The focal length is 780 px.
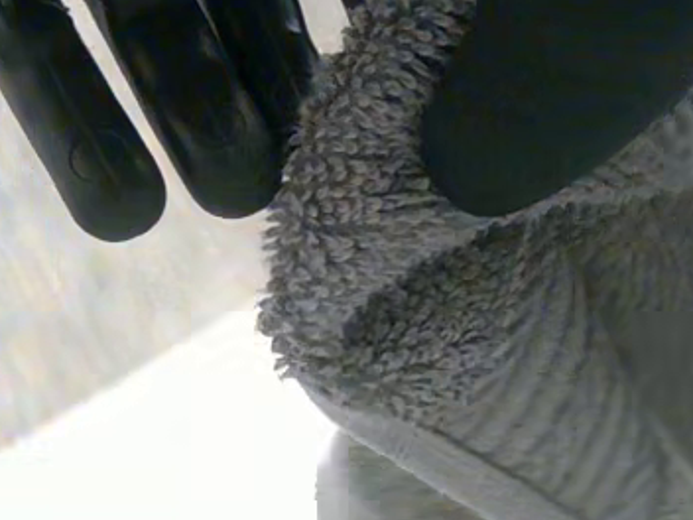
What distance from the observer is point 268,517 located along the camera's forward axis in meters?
0.36

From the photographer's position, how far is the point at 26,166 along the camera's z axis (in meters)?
0.61

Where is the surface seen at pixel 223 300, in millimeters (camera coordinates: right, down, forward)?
(-109, 35, 684)

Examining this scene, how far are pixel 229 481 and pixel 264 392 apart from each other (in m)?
0.09

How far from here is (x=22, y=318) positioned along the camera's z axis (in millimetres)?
630

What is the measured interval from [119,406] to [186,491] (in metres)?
0.20

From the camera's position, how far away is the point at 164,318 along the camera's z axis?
66.9 centimetres

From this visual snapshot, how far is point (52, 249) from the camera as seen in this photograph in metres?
0.63

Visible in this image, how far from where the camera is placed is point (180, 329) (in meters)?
0.68

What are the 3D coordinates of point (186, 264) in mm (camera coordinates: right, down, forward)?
(-140, 4, 668)

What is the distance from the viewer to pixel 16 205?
0.61m

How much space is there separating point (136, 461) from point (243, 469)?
10.7 centimetres

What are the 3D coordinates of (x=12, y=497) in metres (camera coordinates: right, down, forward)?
(-0.231, 0.164, 0.532)

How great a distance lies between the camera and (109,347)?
0.66 metres

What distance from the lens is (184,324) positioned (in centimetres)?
67.5
